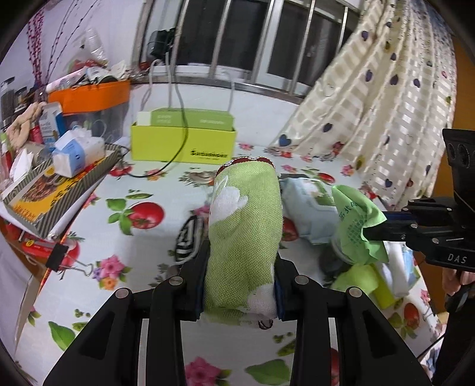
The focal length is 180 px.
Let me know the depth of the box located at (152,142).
Approx. 406 mm
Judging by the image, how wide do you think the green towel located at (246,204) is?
Approx. 39 mm
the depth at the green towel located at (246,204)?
Approx. 103 mm
